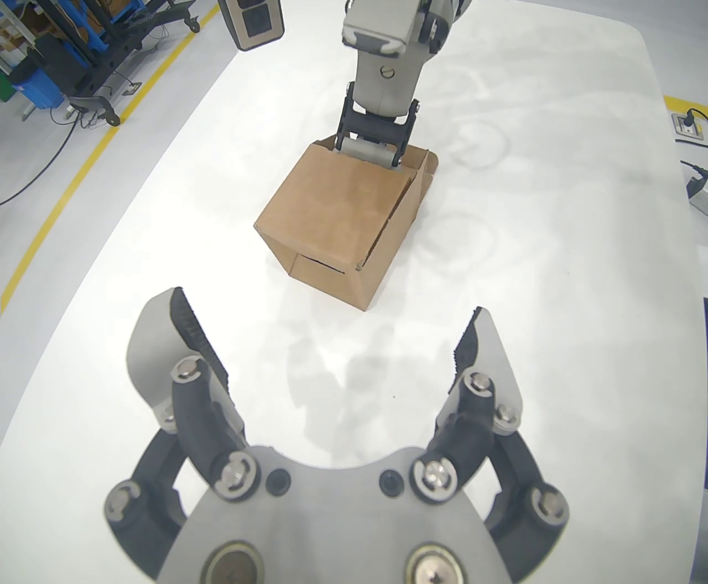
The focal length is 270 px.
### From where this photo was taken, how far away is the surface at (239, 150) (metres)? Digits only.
0.320

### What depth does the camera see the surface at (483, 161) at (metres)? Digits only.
0.267

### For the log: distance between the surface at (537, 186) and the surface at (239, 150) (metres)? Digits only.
0.334

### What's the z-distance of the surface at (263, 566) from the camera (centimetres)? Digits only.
4.5

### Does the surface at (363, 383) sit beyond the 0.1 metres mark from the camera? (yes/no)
yes

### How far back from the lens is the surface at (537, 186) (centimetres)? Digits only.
25.0

